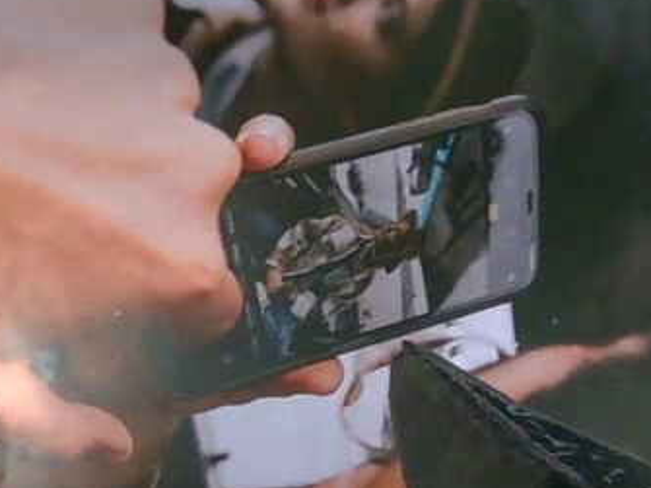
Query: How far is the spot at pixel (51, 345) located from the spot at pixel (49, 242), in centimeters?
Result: 3.3 cm
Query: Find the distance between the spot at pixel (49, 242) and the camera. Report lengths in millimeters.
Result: 241 mm
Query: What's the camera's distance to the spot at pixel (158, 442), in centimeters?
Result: 27.3 cm
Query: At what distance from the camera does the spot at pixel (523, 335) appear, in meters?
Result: 0.310 m
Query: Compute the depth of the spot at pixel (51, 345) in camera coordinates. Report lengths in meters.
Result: 0.251 m
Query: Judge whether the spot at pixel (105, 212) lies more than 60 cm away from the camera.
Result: No
